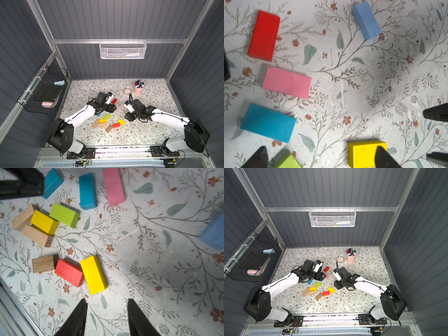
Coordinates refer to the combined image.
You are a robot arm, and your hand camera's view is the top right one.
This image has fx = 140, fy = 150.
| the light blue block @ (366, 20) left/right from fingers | 3.2 inches right. |
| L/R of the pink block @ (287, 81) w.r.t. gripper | Left. |
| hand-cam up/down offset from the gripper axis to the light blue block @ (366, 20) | 2.2 inches up. |
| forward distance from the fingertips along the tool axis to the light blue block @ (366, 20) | 7.8 inches. |
